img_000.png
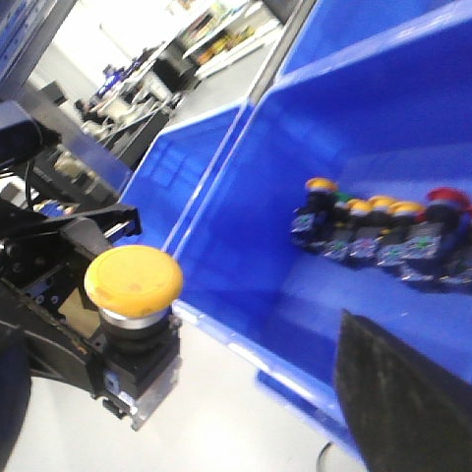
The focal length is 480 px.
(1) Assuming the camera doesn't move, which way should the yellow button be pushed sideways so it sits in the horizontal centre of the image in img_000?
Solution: right
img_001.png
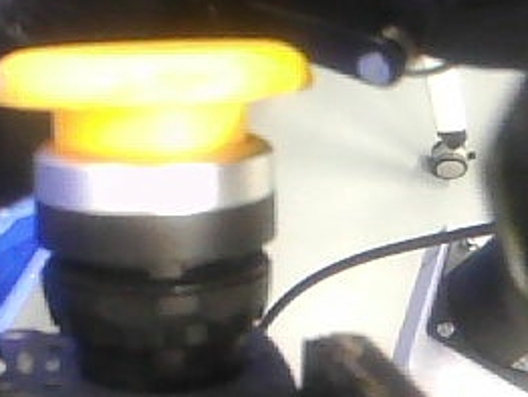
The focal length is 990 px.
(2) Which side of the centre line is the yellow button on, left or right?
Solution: left
